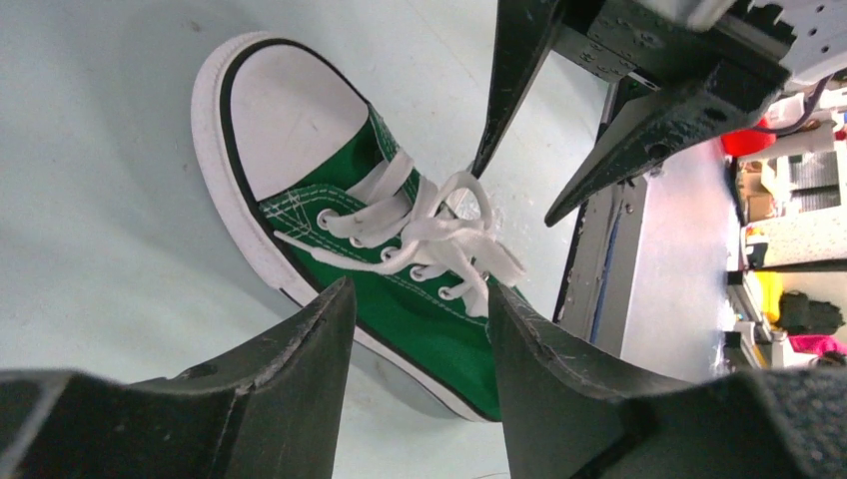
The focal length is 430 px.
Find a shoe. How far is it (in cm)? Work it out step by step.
Position in the image: (334, 212)
Opposite edges: (301, 305), (412, 164)
Span in pixels = √((412 − 301)² + (305 − 164)²) = 179 px
Real span ≈ 8.2 cm
Depth = focal length × real span ÷ span in pixels = 430 × 8.2 ÷ 179 = 19.7 cm
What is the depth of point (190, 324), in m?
0.177
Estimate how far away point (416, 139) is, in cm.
27.6
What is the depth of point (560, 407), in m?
0.073
